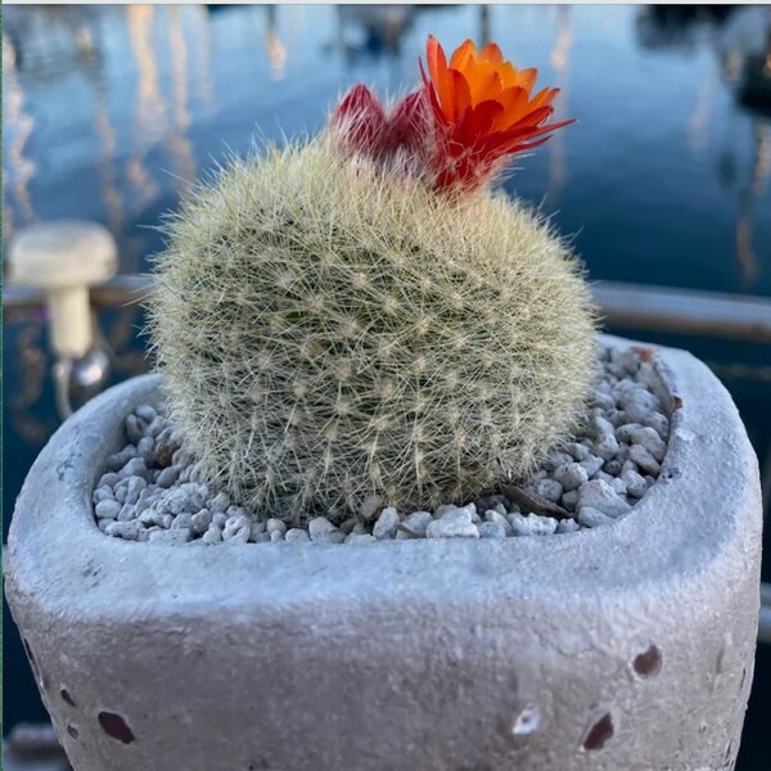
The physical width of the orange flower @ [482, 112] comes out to 0.9 inches.
